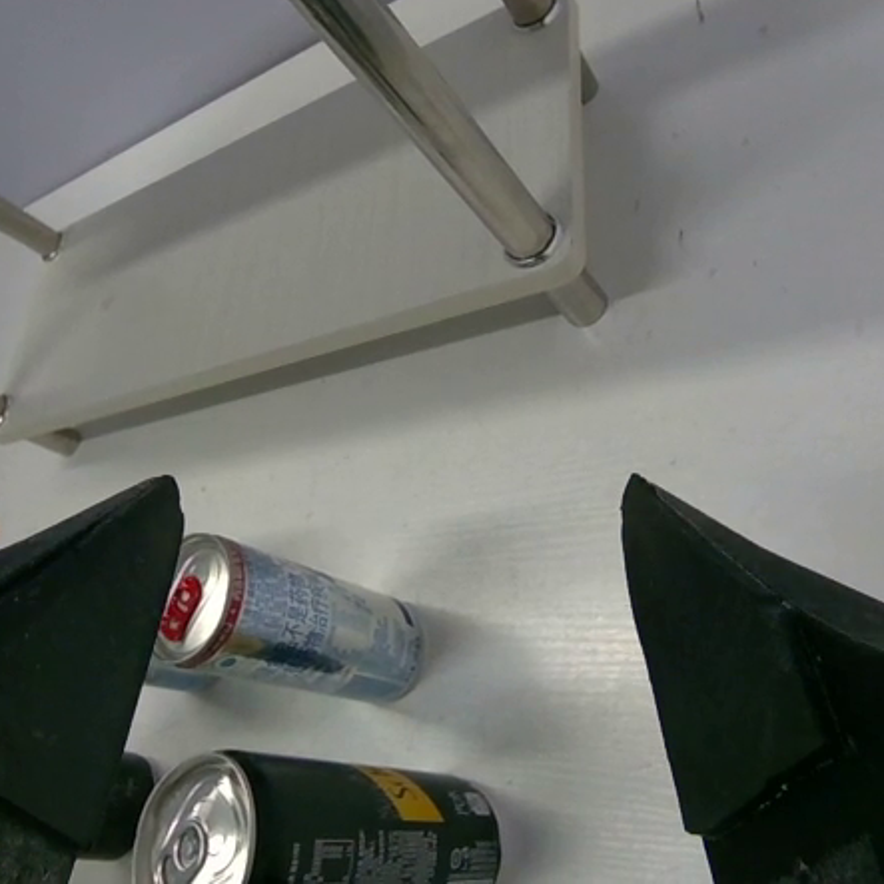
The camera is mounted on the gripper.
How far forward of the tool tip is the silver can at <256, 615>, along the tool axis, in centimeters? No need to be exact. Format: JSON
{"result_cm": 5}

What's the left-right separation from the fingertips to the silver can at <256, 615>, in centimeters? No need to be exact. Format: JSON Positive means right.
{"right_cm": -6}

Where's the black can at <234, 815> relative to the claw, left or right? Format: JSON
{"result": "left"}

